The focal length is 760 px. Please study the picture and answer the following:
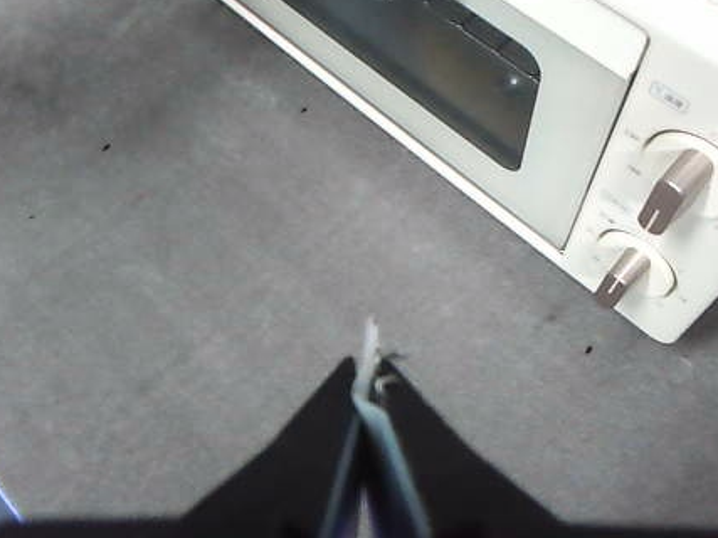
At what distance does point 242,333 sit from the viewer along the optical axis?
40.2 cm

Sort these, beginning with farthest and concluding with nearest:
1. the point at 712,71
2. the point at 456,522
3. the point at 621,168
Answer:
the point at 621,168 > the point at 712,71 > the point at 456,522

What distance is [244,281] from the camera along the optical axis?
414 mm

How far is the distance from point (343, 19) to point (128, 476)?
261 millimetres

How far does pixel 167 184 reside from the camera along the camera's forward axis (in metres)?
0.44

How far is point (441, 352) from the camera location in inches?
15.48

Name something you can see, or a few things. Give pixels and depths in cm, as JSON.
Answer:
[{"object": "oven", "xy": [574, 15], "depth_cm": 24.4}]

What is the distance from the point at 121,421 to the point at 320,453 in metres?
0.32

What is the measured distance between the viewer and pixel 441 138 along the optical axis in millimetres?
383

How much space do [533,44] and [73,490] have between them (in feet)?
0.97

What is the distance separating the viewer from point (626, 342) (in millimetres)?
390

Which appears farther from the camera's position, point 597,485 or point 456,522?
point 597,485

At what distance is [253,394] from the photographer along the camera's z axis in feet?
1.28

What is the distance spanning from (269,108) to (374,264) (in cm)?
12.3

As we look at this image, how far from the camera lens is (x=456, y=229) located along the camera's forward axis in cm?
42.1

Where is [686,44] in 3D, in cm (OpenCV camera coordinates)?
(9.7, -6.7, 22.1)

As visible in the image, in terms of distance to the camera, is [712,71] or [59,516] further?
[59,516]

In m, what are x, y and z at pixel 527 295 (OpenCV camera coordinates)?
(0.089, 0.014, 0.403)
